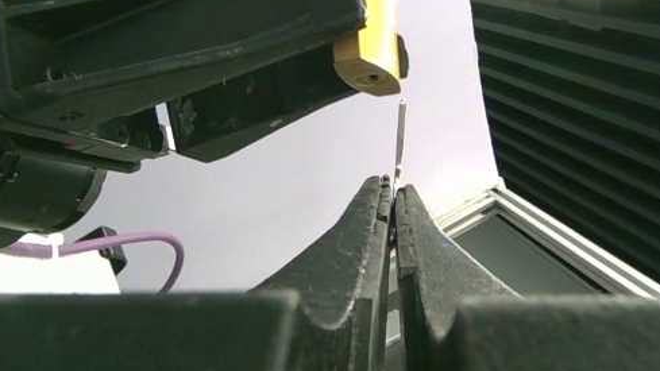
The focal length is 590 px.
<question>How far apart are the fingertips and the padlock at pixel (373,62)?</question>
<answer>It measures 0.034 meters.</answer>
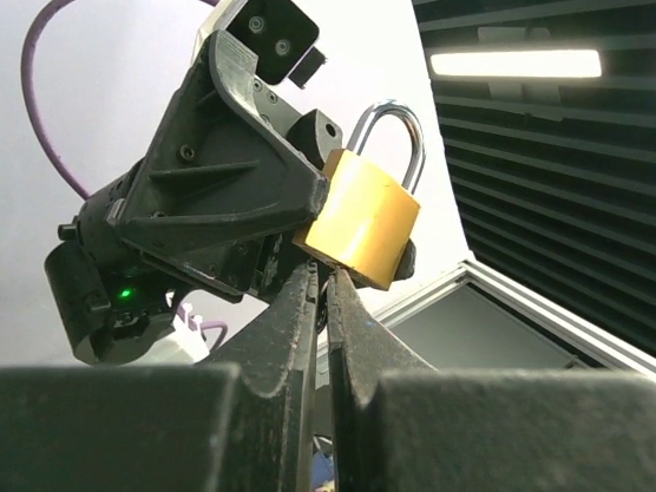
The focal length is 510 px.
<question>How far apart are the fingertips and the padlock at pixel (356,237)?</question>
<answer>It measures 0.015 meters.</answer>
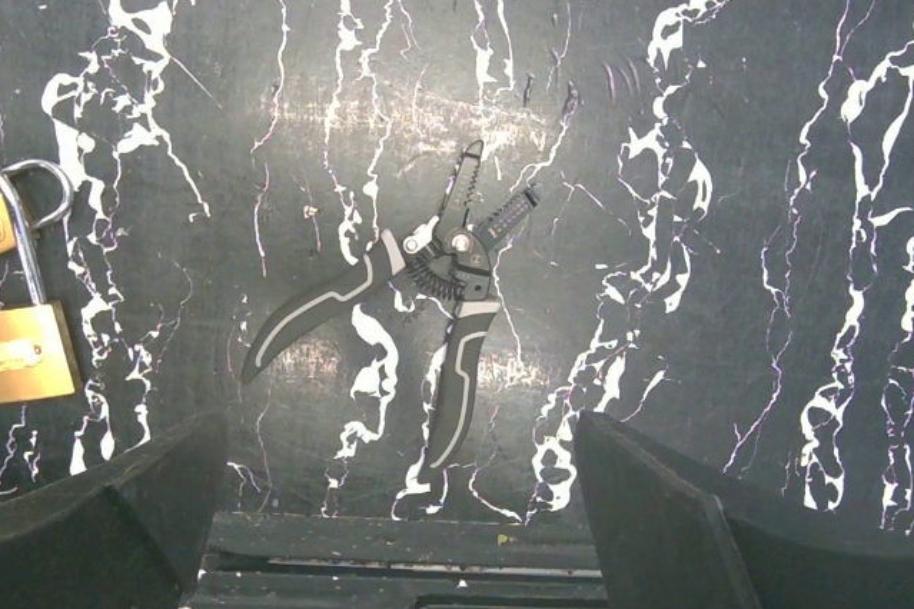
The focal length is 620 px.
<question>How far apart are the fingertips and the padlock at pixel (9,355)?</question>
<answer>It measures 0.236 meters.</answer>
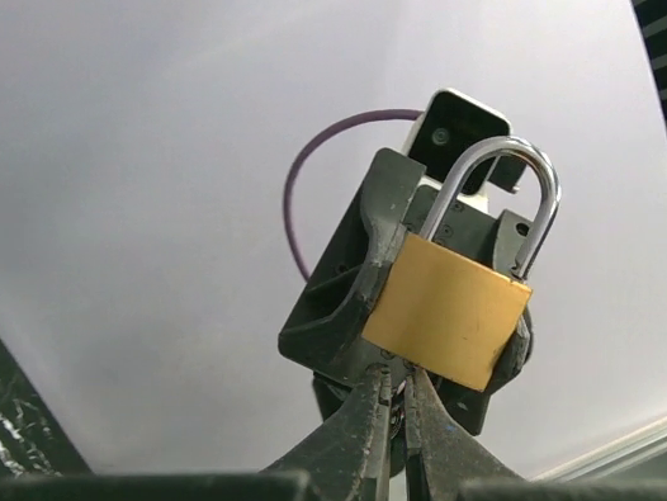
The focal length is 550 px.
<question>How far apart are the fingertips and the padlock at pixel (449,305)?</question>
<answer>It measures 0.025 meters.</answer>
